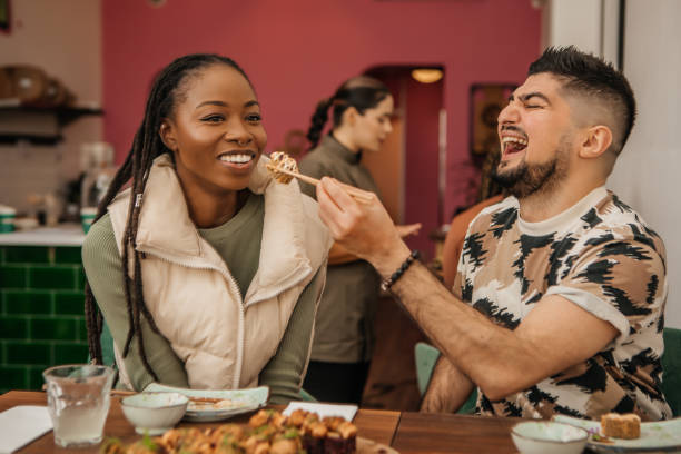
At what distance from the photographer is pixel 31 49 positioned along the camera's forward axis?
20.1 feet

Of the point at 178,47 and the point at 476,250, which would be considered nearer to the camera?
the point at 476,250

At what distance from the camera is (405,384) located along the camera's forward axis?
182 inches

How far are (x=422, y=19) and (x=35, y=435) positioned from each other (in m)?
6.06

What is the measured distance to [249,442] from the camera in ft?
3.15

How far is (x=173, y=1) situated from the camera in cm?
687

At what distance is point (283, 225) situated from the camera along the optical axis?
1.65m

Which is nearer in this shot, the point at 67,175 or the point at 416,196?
the point at 67,175

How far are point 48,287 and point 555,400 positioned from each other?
255cm

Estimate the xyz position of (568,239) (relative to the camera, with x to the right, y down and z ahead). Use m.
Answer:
(0.46, 0.03, 1.46)

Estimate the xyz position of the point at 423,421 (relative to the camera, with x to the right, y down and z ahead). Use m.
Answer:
(0.14, 0.33, 1.22)

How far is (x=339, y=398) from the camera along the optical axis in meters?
2.83

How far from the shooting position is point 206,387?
1.56 m

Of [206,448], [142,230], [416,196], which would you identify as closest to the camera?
[206,448]

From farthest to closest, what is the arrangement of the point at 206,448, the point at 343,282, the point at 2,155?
1. the point at 2,155
2. the point at 343,282
3. the point at 206,448

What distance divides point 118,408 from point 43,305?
2239 millimetres

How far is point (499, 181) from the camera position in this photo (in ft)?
5.23

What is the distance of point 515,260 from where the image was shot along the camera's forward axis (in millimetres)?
1559

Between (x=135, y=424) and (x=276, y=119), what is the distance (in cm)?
583

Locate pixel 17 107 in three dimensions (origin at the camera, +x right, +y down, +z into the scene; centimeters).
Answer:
(-263, -97, 584)

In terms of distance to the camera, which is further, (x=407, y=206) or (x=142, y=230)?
(x=407, y=206)

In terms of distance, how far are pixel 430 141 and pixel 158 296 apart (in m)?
8.71

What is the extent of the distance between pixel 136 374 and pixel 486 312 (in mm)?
772
